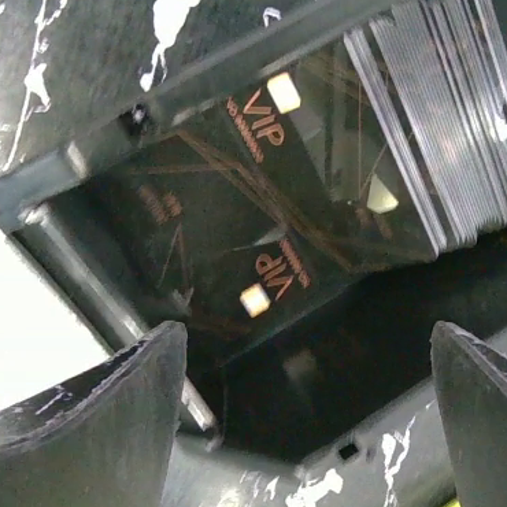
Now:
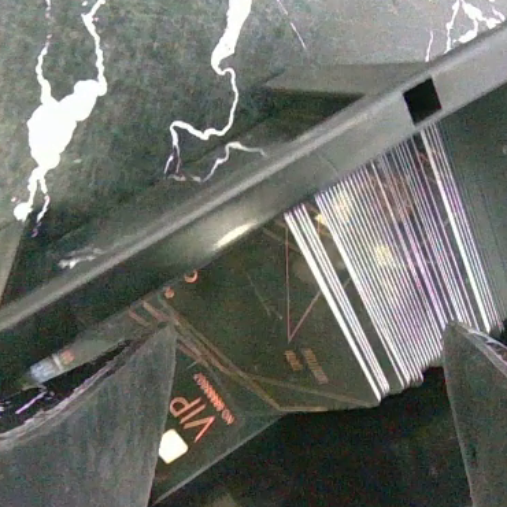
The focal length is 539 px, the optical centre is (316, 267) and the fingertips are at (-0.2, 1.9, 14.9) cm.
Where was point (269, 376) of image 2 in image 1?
[341, 234]
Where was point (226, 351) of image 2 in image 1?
[305, 210]
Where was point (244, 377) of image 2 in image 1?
[319, 238]
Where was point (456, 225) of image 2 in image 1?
[505, 84]
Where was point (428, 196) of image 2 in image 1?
[477, 49]
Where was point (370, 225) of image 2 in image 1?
[424, 69]
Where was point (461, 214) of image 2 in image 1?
out of view
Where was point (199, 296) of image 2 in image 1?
[283, 157]
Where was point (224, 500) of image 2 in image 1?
[302, 358]
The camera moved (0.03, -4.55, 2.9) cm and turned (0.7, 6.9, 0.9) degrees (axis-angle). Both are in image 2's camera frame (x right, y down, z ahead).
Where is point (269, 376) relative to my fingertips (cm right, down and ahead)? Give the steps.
Same point in image 1: (341, 234)
Lens distortion: small
Without the rotation = (341, 234) rotated by (-0.7, -6.9, -0.9) degrees = (276, 241)
Shift in y = 241 - 376 = -135 px
Pixels from centre = 241 - 267 = -26 px
Depth = (focal length * move down - pixels from centre * move ahead) / shift = (539 * (-4.55) - (-26) * 2.9) / (-135) = (-2452.45 - (-75.4)) / (-135) = -2377.05 / (-135) = 17.6 cm
Right of the camera = (x - centre x) * depth / focal length = (269 - 316) * 17.6 / 539 = -1.5 cm
Down from the camera = (y - centre y) * depth / focal length = (376 - 267) * 17.6 / 539 = 3.6 cm
Offset = (right, down, depth) - fingertips = (-1.5, 3.6, 17.6) - (-0.2, 1.9, 14.9) = (-1.3, 1.7, 2.7) cm
Would the fingertips close on that exact spot? no
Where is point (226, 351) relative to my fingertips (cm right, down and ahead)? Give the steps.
Same point in image 1: (305, 210)
Lens distortion: small
Without the rotation = (305, 210) rotated by (-0.7, -6.9, -0.9) degrees = (239, 217)
Shift in y = 217 - 351 = -134 px
Pixels from centre = 217 - 267 = -50 px
Depth = (focal length * move down - pixels from centre * move ahead) / shift = (539 * (-4.55) - (-50) * 2.9) / (-134) = (-2452.45 - (-145)) / (-134) = -2307.45 / (-134) = 17.2 cm
Right of the camera = (x - centre x) * depth / focal length = (226 - 316) * 17.2 / 539 = -2.9 cm
Down from the camera = (y - centre y) * depth / focal length = (351 - 267) * 17.2 / 539 = 2.7 cm
Offset = (right, down, depth) - fingertips = (-2.9, 2.7, 17.2) - (-0.2, 1.9, 14.9) = (-2.7, 0.8, 2.3) cm
Would the fingertips close on that exact spot? no
